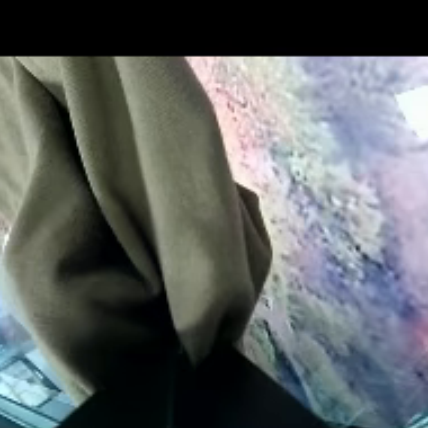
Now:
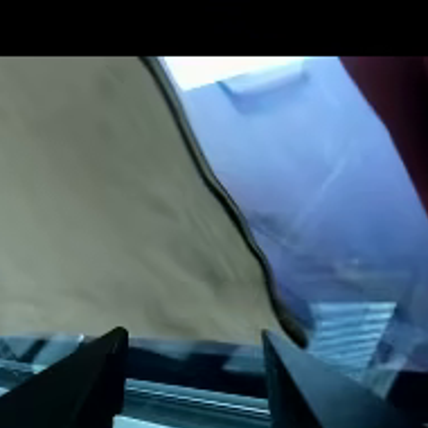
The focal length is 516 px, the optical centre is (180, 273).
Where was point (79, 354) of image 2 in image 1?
on the gripper
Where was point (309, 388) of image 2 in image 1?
on the gripper
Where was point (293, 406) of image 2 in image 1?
on the gripper
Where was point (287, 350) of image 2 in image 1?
on the gripper
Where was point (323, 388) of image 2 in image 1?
on the gripper
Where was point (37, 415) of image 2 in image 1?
on the gripper
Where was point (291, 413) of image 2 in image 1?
on the gripper
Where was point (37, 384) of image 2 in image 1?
on the gripper
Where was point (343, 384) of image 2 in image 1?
on the gripper
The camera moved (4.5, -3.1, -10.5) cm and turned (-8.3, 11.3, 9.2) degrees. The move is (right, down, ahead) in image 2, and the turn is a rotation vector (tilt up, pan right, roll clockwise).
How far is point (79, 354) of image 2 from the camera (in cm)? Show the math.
In image 1: it moves with the camera, so can't triangulate
Depth by eye: about 14.1 cm
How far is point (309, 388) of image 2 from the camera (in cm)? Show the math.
In image 1: it moves with the camera, so can't triangulate
Depth by eye: about 12.2 cm
